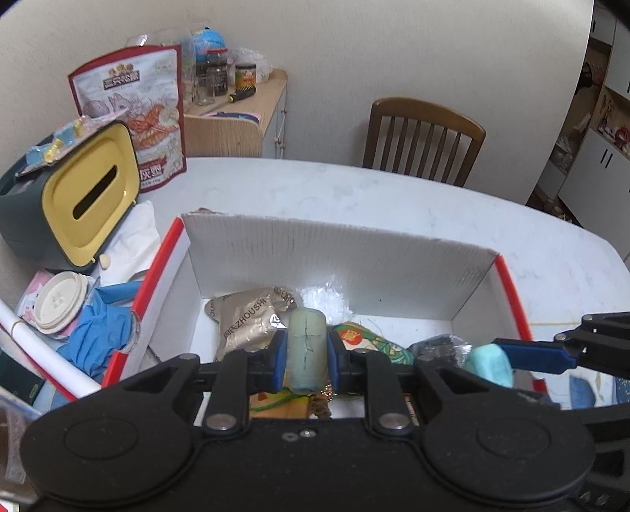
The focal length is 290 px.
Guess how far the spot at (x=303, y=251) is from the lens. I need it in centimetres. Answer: Approximately 23.8 cm.
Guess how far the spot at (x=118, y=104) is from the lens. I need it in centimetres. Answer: Approximately 29.8 cm.
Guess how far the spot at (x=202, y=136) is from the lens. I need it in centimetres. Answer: Approximately 46.8 cm.
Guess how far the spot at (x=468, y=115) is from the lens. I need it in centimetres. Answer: Approximately 93.6 cm.
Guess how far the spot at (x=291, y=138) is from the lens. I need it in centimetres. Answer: Approximately 107.1 cm.
